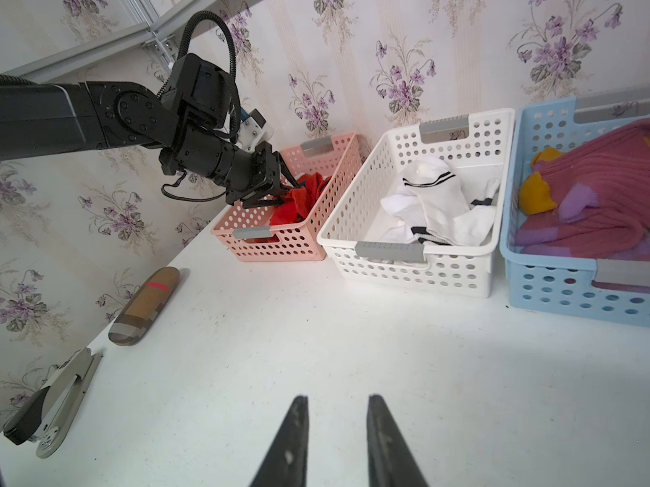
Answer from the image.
### Width across the brown plaid case, please. Answer in inches.
2.2 in

### Taking depth into account, what's the distance between the brown plaid case at column 144, row 305 and the stapler at column 54, row 401 (inches)?
6.5 in

